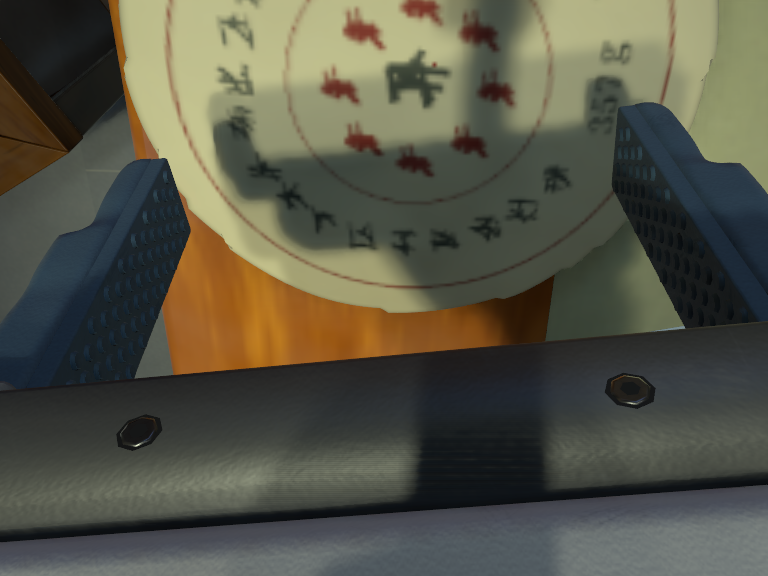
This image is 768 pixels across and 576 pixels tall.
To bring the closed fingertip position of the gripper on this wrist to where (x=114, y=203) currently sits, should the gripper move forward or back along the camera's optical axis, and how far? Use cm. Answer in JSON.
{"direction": "back", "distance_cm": 1.9}

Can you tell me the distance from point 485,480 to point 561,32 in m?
0.17

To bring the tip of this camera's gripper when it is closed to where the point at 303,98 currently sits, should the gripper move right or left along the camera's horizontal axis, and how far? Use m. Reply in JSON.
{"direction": "left", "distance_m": 0.026}

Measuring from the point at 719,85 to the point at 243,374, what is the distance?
211 mm

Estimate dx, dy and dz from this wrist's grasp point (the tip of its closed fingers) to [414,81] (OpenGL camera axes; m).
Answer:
(0.007, 0.033, -0.044)

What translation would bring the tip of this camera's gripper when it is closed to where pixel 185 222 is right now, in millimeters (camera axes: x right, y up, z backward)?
(-48, -11, -3)

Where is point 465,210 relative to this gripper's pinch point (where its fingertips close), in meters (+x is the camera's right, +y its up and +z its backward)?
(0.024, -0.001, -0.069)

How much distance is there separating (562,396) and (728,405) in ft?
0.05

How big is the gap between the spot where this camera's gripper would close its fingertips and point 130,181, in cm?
5.7

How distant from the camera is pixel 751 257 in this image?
0.343ft

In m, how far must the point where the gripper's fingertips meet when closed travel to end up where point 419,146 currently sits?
0.06

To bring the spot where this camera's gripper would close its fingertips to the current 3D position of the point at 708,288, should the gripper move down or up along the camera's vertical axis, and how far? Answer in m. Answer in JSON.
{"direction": "down", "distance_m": 0.027}

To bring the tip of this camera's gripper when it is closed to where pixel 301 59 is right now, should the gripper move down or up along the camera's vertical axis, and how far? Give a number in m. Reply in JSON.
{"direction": "up", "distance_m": 0.039}

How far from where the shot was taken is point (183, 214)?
0.545 feet

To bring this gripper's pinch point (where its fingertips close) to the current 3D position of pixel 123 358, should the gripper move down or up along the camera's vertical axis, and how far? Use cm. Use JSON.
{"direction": "down", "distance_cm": 3.9}

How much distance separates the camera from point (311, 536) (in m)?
0.06

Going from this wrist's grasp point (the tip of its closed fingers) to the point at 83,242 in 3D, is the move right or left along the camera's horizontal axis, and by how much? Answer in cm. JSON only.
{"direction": "left", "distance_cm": 5.7}

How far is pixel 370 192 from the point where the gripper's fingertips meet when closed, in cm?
6.6

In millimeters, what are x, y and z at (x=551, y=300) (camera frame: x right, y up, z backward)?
(65, -5, -278)

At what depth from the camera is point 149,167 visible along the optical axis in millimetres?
155
